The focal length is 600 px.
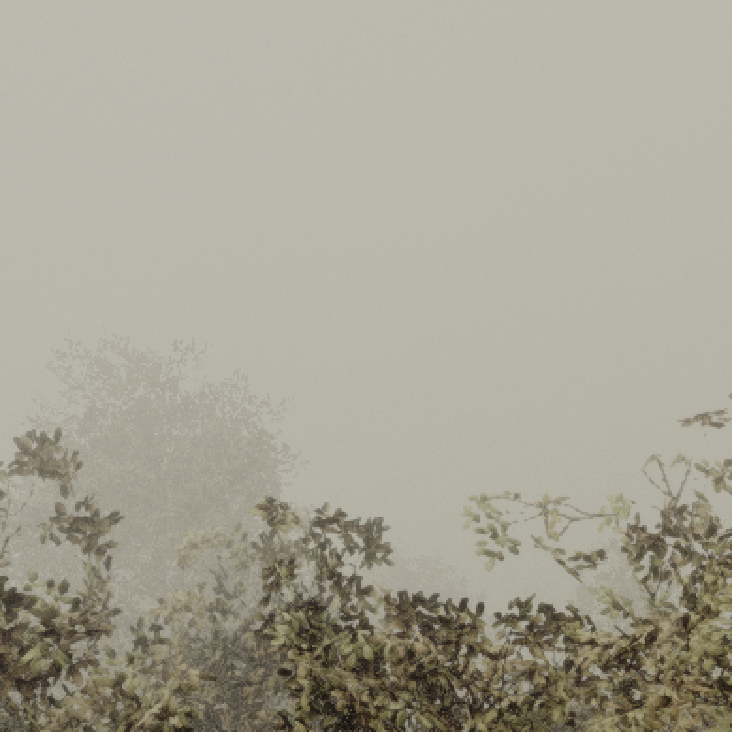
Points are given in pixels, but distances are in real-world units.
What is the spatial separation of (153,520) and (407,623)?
49.5 feet

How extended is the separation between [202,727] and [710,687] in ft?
21.3

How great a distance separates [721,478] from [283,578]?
11.5ft

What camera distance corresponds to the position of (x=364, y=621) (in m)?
4.29

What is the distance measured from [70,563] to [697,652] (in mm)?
18694

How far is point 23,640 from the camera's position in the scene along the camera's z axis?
474 cm

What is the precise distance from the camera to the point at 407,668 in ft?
14.6

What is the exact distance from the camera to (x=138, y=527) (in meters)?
17.1

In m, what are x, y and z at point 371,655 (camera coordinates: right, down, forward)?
(0.03, 1.79, 3.46)

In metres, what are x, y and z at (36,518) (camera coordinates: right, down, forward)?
(-9.95, 4.67, 16.52)

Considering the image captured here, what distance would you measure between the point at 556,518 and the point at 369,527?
172 cm

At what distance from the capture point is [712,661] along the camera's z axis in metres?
3.89

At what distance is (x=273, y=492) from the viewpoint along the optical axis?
2035cm

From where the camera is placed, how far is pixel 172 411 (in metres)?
18.0

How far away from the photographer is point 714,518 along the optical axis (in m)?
5.27

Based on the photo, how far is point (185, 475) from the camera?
1758cm

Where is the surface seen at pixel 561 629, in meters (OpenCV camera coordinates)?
(1.47, 2.06, 4.56)
